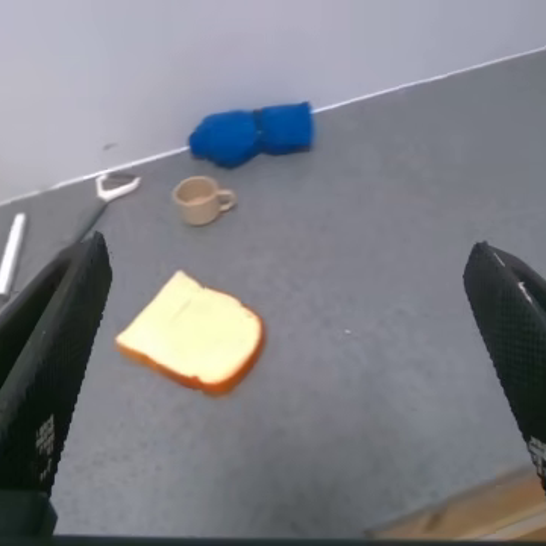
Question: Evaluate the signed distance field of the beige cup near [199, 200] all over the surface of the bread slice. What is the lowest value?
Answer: 3.7 inches

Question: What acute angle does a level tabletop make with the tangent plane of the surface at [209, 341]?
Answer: 0°

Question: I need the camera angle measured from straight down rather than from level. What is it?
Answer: 41°

